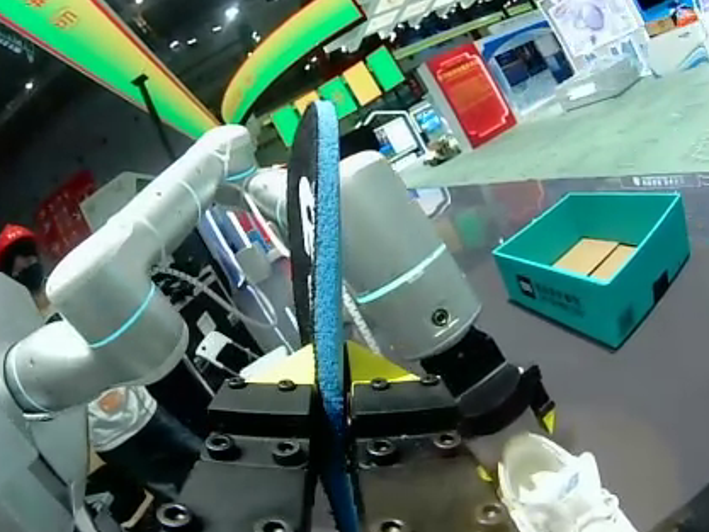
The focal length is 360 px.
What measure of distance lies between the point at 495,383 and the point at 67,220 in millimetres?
7620

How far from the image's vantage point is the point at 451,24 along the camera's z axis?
24.927 feet

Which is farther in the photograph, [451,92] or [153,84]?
[451,92]

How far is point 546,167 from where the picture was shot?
3804mm

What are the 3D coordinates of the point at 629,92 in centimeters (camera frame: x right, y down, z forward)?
(474.6, -265.7, 422.4)

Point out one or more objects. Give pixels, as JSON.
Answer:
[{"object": "insole", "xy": [328, 335]}]

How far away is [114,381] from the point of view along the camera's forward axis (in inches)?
13.96

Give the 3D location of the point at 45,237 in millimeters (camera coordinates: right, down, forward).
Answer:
(-5939, -304, 5056)

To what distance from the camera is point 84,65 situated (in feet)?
13.50

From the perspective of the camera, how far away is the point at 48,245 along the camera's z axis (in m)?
5.06

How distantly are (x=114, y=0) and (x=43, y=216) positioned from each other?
4.32 metres

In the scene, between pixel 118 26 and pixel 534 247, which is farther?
pixel 118 26

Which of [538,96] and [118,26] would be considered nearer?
[118,26]

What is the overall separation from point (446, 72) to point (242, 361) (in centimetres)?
696.7

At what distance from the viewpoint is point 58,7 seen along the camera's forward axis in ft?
9.32

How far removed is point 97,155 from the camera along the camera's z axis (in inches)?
225.47

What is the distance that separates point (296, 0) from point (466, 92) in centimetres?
419.2

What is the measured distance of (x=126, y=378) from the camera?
35.6 cm
